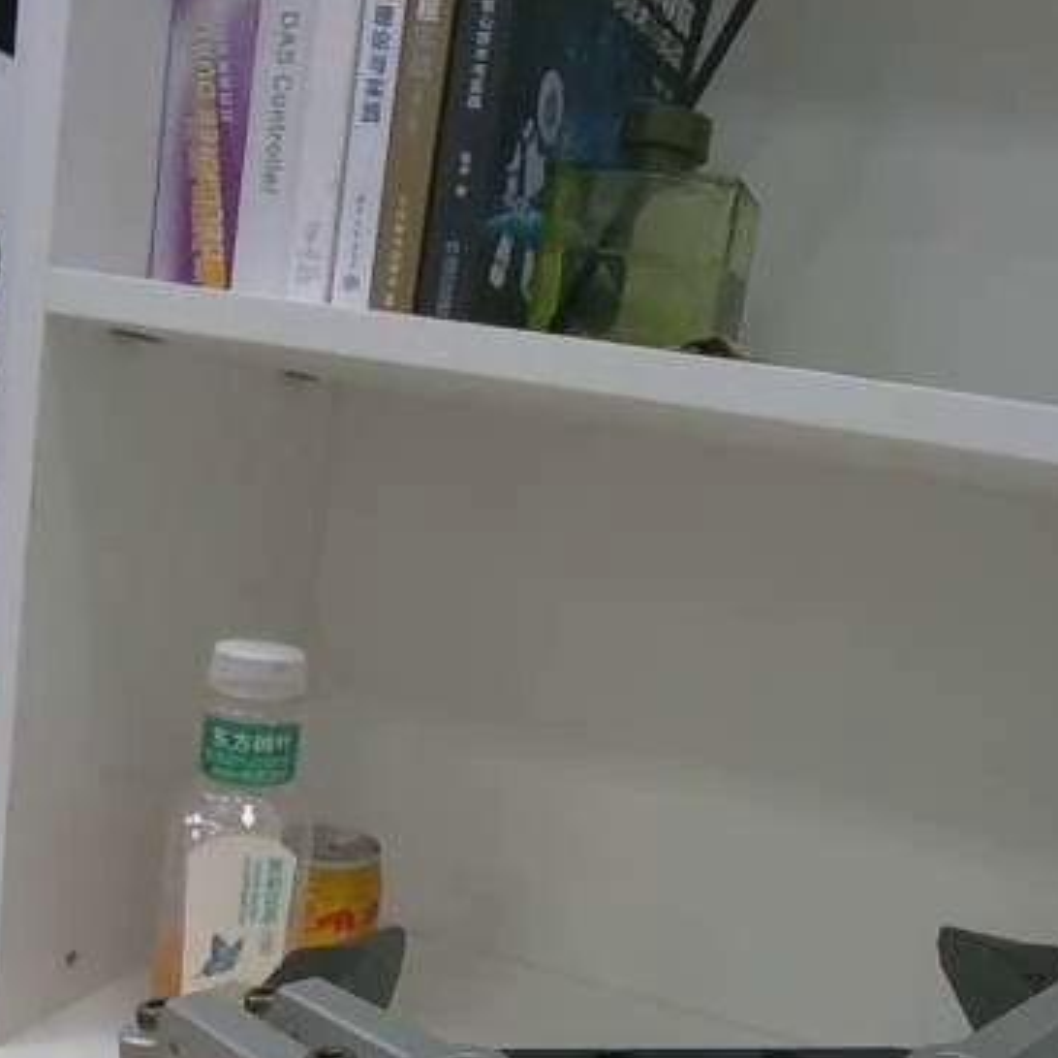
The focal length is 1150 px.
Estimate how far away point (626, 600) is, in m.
0.661
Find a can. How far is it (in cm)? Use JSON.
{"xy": [350, 858], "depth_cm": 58.6}
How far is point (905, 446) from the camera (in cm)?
40.5
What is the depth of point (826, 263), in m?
0.610
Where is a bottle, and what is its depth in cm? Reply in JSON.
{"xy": [239, 829], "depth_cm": 48.5}
